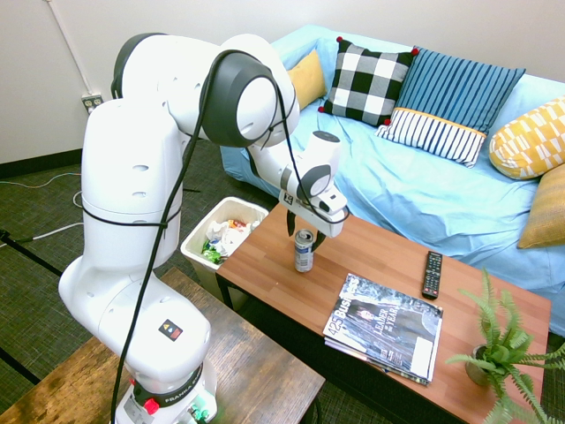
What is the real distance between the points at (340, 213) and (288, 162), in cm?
20.8
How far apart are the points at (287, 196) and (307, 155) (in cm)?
21.7
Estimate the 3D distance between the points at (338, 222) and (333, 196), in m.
0.066
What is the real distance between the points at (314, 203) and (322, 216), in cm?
5.1
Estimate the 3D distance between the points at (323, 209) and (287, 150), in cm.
17.9
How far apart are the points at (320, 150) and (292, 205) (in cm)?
22.9
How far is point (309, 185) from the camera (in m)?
0.751
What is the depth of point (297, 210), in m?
0.958
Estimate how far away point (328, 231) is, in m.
0.903
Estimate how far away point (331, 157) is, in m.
0.798
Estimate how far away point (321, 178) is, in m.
0.769
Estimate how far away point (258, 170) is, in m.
0.803
